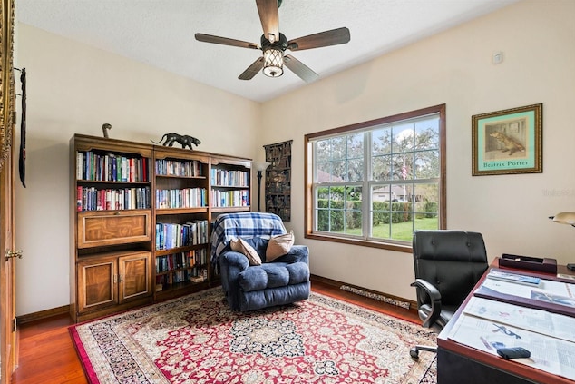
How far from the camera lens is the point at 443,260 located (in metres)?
2.08

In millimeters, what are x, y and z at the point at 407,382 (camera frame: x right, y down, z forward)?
(781, 1238, 1744)

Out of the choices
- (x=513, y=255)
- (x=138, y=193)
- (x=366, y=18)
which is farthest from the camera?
(x=138, y=193)

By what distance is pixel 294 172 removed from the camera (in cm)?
410

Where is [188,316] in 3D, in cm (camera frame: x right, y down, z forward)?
(-99, 123, 266)

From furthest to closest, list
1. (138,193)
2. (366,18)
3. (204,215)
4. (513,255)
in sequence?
(204,215)
(138,193)
(366,18)
(513,255)

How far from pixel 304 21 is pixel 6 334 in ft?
10.3

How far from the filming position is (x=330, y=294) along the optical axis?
10.7 feet

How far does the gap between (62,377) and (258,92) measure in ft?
12.7

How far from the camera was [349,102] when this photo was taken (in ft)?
11.4

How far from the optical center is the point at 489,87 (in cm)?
244

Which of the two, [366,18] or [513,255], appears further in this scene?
[366,18]

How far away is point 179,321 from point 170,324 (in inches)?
3.2

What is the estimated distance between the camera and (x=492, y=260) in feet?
7.56

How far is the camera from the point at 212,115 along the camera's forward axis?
13.2 ft

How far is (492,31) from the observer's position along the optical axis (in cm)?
243

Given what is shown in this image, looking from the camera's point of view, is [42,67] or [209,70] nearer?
[42,67]

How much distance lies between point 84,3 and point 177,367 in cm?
303

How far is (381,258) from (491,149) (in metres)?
1.54

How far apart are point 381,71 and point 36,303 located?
4.37 metres

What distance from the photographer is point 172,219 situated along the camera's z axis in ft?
11.7

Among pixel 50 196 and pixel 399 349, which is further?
pixel 50 196

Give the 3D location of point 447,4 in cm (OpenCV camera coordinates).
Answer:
(137, -160, 231)
